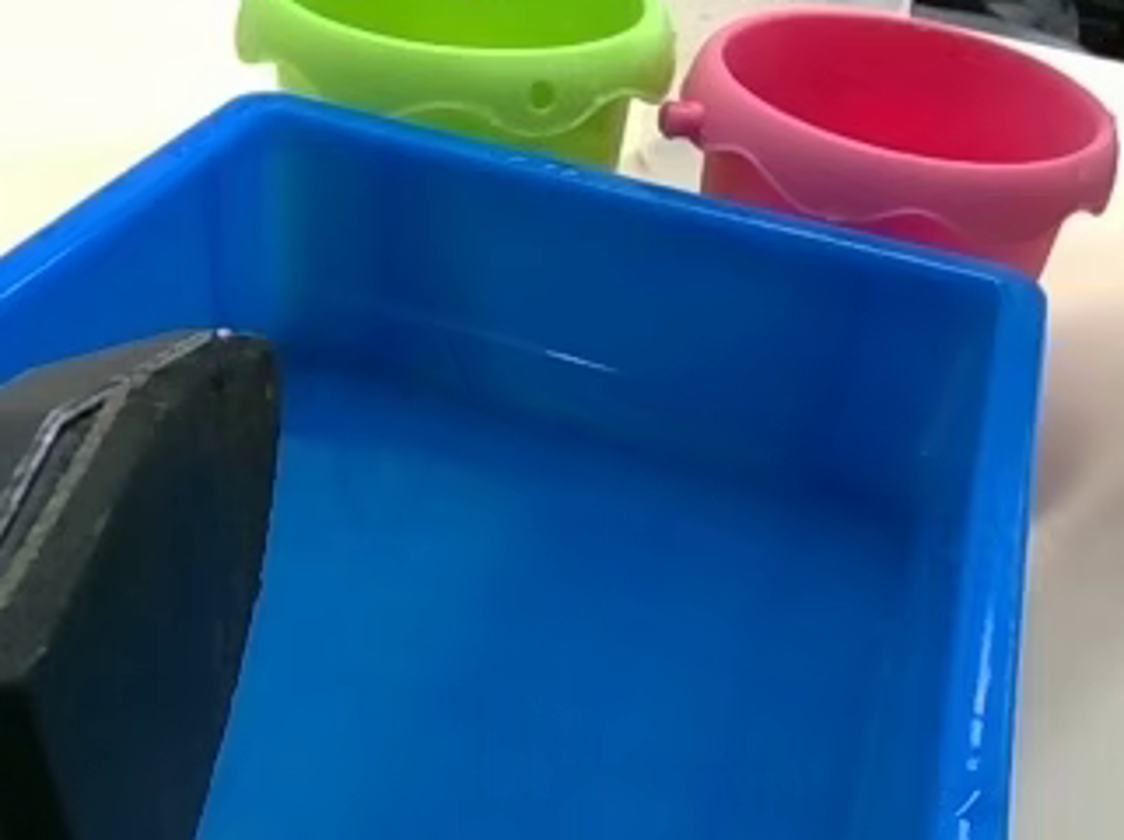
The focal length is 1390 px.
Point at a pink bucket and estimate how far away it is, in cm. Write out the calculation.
Location: (982, 117)
Endpoints: (690, 75), (1111, 181)
Size in the image = sqrt((1111 - 690)^2 + (181 - 75)^2) = 434 px
Actual size: about 10.7 cm
Depth = focal length * actual size / size in the image = 1390 * 10.7 / 434 = 34.3 cm
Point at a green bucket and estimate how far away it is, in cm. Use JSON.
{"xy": [530, 64], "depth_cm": 33.5}
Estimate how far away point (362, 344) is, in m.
0.352
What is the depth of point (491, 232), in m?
0.327
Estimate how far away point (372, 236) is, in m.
0.336
